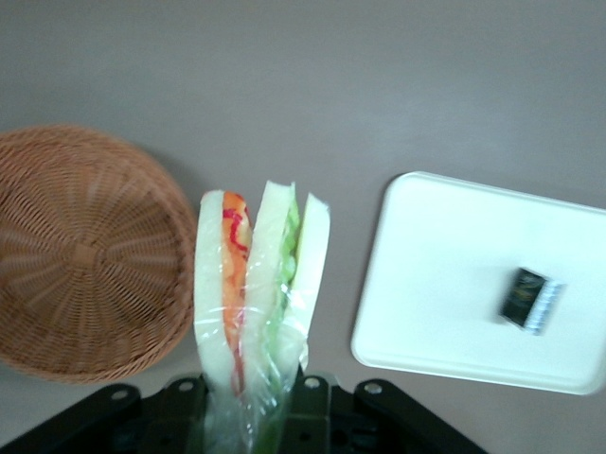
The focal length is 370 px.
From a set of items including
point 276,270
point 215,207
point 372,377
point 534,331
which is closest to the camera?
point 276,270

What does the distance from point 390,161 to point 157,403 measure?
1.318 feet

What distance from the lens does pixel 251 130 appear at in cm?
43.6

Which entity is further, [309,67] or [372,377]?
[372,377]

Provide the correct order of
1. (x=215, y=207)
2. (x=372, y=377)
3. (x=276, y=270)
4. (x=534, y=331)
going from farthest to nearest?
(x=372, y=377) → (x=534, y=331) → (x=215, y=207) → (x=276, y=270)

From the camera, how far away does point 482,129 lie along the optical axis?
456mm

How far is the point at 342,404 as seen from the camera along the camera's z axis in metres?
0.112

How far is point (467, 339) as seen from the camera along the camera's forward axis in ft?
1.670

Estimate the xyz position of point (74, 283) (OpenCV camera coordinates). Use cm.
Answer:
(-27.9, 6.2, 44.1)

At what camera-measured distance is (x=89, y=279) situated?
441 millimetres

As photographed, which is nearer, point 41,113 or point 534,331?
point 41,113

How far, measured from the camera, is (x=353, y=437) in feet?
0.345

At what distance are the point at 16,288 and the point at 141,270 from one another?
0.152 metres

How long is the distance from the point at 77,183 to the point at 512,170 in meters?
0.531

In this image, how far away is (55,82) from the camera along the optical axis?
411mm

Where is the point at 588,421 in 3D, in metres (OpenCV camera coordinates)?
(0.423, 0.284, 0.549)

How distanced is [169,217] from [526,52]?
18.57 inches

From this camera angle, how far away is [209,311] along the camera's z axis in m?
0.131

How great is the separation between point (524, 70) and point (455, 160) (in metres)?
0.133

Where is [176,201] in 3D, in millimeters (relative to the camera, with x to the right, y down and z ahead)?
(-137, -32, 391)

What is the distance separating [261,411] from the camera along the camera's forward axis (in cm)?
11.7

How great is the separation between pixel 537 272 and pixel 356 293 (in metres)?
0.250

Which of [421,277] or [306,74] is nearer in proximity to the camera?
[306,74]
